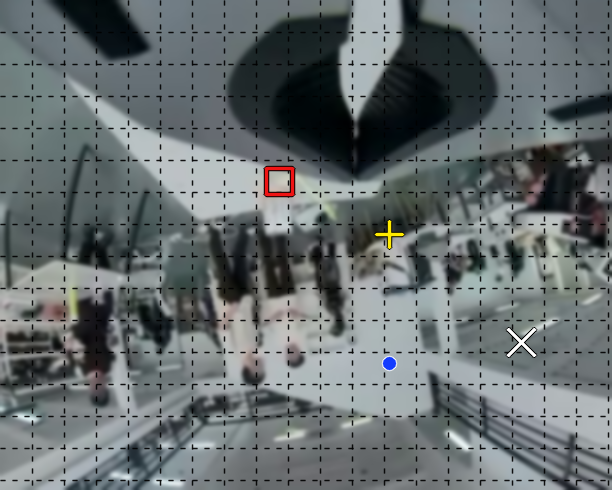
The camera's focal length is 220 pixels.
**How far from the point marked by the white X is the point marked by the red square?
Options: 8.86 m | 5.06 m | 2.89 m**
5.06 m

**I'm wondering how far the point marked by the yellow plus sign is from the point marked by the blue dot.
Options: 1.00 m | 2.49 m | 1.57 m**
2.49 m

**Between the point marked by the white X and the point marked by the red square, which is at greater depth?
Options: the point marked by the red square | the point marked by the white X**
the point marked by the white X

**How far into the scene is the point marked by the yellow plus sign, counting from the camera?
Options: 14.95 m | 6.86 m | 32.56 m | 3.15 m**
3.15 m

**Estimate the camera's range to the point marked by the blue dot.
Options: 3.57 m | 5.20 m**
3.57 m

